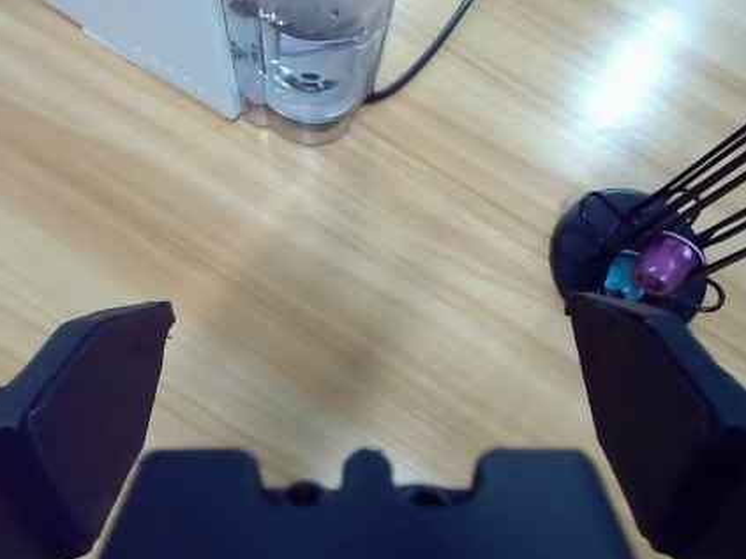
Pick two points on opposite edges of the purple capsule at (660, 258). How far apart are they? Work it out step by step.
Physical span ≈ 2.8 cm
Edges: (647, 245), (683, 281)
Apparent span = √((683 − 647)² + (281 − 245)²) = 51 px
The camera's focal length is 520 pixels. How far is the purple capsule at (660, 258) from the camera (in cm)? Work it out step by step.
Distance from the camera = focal length × physical span ÷ apparent span = 520 × 2.8 ÷ 51 = 28.5 cm
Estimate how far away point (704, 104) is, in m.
0.406
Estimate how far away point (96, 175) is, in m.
0.338
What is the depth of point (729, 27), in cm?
42.7
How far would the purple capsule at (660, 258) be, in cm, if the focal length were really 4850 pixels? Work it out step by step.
Distance from the camera = focal length × physical span ÷ apparent span = 4850 × 2.8 ÷ 51 = 266.3 cm
